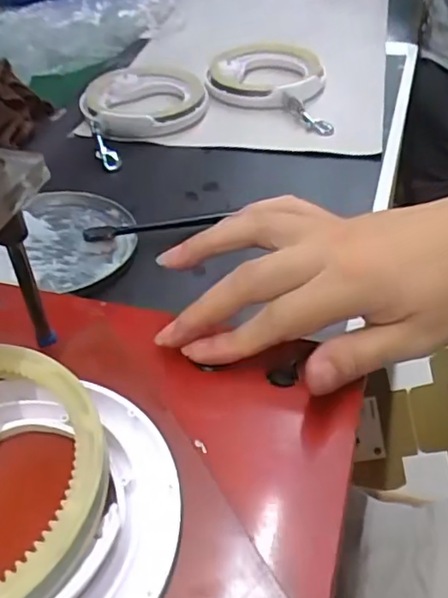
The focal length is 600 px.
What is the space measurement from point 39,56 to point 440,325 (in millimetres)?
623

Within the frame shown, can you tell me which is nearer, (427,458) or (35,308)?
(35,308)

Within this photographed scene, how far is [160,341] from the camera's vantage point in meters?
0.317

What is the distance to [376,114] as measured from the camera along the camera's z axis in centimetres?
129.0

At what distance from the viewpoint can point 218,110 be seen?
0.639 metres

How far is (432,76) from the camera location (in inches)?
40.18

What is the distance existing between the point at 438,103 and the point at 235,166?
0.617 meters

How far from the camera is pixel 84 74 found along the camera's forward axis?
0.744 m

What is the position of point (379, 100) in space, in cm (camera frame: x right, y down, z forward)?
(32.1, -41.1, 124.5)

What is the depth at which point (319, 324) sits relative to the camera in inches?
11.57

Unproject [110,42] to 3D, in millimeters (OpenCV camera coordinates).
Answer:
(-153, -344, 795)

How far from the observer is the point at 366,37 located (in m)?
1.063

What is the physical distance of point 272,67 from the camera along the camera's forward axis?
2.363 feet

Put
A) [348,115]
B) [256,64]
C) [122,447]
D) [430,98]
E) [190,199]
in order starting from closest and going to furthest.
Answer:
[122,447] < [190,199] < [256,64] < [430,98] < [348,115]

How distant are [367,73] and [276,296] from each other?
3.247 ft

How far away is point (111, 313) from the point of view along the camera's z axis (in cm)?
35.0

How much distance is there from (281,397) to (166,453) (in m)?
0.085

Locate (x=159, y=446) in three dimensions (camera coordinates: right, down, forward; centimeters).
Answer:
(-2.6, 6.0, 24.0)

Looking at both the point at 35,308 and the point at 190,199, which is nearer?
the point at 35,308

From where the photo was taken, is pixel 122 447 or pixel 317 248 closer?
pixel 122 447

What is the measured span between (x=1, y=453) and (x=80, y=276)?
209 mm

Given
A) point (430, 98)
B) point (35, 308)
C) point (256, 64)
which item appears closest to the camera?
point (35, 308)

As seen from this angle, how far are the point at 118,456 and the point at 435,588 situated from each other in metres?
0.315
